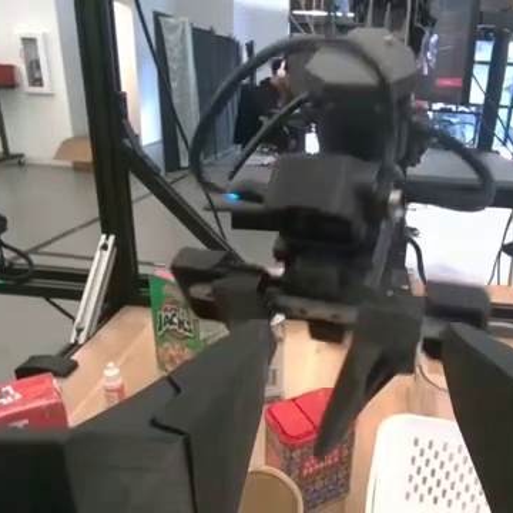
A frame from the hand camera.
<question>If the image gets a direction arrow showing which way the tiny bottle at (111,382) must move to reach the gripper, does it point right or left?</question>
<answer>Right.</answer>
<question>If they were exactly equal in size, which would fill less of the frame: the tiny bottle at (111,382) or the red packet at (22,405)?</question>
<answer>The tiny bottle.</answer>
